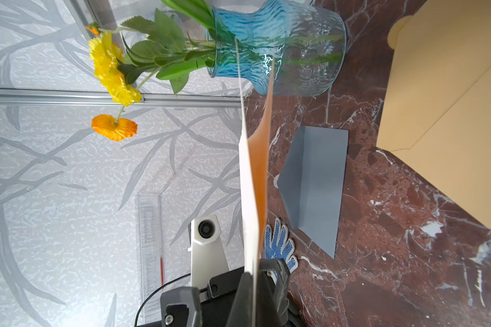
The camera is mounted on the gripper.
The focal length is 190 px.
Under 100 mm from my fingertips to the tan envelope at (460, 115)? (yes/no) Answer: No
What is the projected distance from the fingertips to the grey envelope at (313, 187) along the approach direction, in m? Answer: The remaining forward travel before the fingers are even with the grey envelope at (313, 187) is 0.275 m.
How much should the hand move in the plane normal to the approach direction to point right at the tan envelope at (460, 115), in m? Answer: The alignment correction needed for the tan envelope at (460, 115) in the tool frame is 0.197 m right and 0.049 m up.
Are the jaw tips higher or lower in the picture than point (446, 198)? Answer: In the picture, the jaw tips appear lower than point (446, 198).
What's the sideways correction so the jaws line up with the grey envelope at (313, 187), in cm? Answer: To line the gripper up with the grey envelope at (313, 187), it needs to move 12.2 cm right.
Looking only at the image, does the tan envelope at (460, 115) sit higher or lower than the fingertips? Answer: The tan envelope at (460, 115) is higher in the image.
